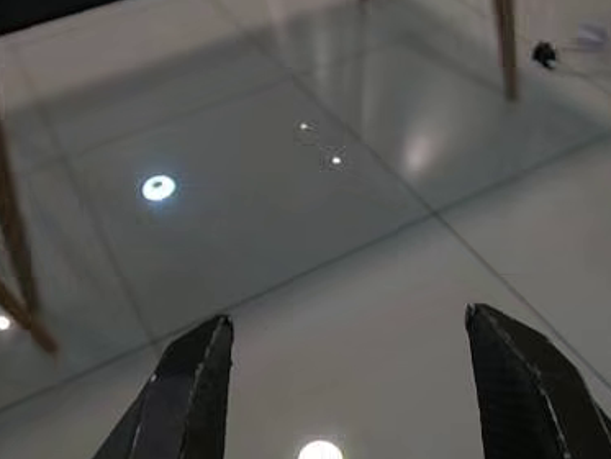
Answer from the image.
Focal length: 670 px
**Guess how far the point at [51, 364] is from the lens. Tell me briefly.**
Roughly 979 mm.

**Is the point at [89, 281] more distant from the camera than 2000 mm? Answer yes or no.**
no

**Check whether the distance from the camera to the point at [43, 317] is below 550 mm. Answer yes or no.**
no

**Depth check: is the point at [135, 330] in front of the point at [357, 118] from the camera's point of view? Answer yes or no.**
yes

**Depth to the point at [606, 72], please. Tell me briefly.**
The camera is 1451 mm from the point at [606, 72].

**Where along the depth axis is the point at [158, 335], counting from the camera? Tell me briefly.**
I'd estimate 1010 mm.

